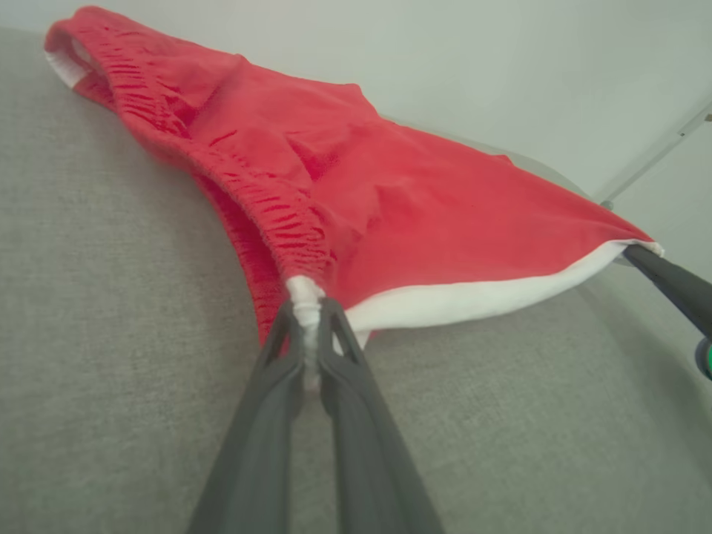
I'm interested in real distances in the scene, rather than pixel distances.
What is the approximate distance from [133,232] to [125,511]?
0.096 meters

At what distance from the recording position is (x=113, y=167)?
15.1 centimetres

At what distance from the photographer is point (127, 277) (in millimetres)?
119

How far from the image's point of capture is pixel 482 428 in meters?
0.163

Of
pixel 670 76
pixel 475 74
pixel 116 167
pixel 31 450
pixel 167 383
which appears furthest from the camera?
pixel 670 76

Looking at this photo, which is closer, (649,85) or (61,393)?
(61,393)

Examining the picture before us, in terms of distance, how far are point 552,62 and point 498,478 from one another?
76.3 centimetres

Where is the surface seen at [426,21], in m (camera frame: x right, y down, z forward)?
(0.097, -0.343, 0.525)

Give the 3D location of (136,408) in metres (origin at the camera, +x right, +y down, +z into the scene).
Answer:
(-0.062, 0.040, 0.095)

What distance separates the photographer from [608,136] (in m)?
0.930

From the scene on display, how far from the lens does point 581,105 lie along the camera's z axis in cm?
80.6

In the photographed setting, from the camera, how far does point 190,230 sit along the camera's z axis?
0.489 ft

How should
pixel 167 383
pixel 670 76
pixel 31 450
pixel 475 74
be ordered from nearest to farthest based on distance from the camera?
pixel 31 450 < pixel 167 383 < pixel 475 74 < pixel 670 76

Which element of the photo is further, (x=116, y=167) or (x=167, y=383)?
(x=116, y=167)

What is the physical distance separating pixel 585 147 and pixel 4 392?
1.108 metres

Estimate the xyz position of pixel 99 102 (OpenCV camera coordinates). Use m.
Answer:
(-0.130, -0.084, 0.172)

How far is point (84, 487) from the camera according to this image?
0.254 feet

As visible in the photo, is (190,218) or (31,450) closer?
(31,450)

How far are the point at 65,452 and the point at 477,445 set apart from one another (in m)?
0.148

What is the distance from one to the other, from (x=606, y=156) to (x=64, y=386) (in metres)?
1.198

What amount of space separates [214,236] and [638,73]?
1.001 metres

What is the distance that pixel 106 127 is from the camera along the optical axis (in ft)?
0.546

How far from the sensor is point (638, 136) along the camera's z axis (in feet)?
3.239
